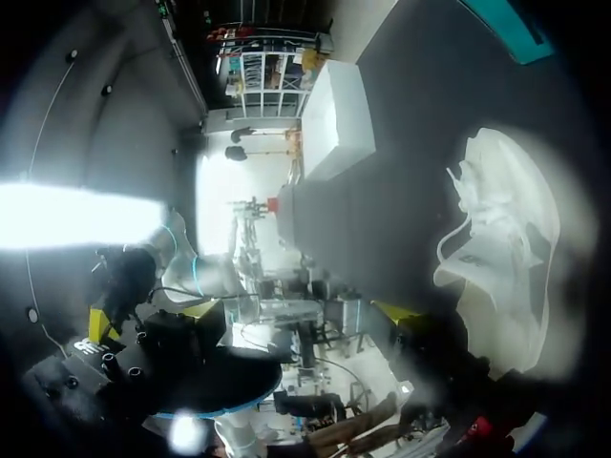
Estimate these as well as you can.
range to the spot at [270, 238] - 4.5 meters
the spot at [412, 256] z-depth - 0.3 meters
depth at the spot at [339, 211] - 0.7 meters
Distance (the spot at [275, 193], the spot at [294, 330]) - 3.3 meters
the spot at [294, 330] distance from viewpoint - 2.2 meters
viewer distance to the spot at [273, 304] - 2.1 meters
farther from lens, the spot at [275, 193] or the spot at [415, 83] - The spot at [275, 193]
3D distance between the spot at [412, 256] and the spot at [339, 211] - 0.4 meters
